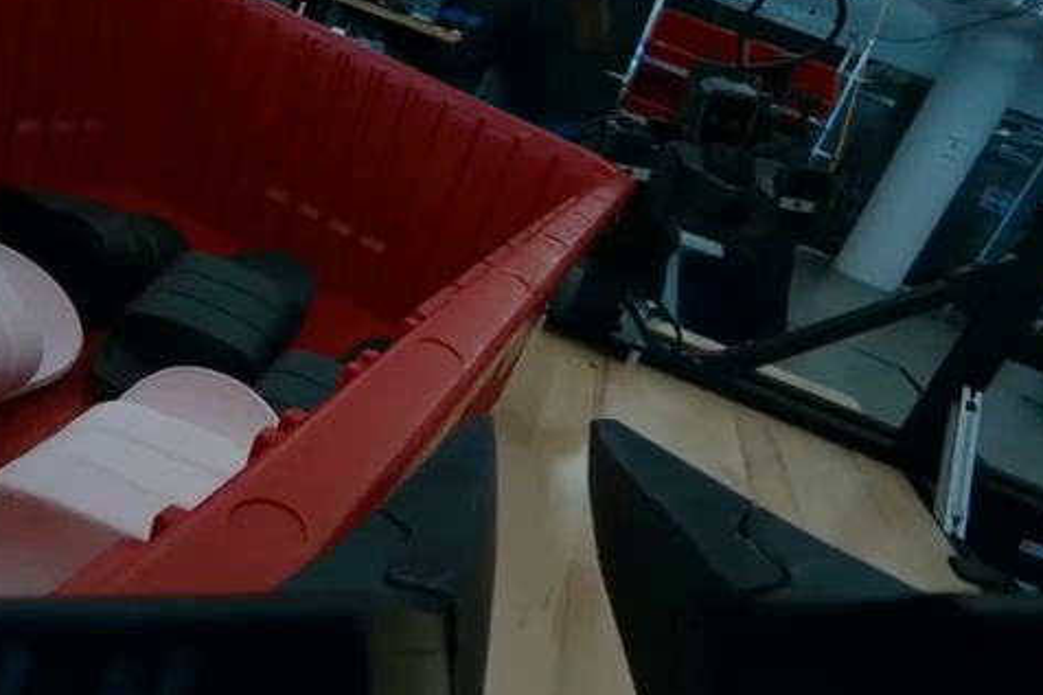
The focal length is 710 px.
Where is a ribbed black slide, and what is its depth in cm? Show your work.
Position in the image: (215, 316)
Opposite edges: (110, 330), (306, 308)
Span in the image = sqrt((306 - 110)^2 + (330 - 308)^2) = 197 px
Physical span: about 11.2 cm
Depth = focal length * physical span / span in the image = 710 * 11.2 / 197 = 40.4 cm
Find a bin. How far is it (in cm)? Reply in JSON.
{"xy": [44, 60], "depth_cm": 49.2}
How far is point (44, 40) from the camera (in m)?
0.485
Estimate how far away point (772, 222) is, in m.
0.547
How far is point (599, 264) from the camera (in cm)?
74.8
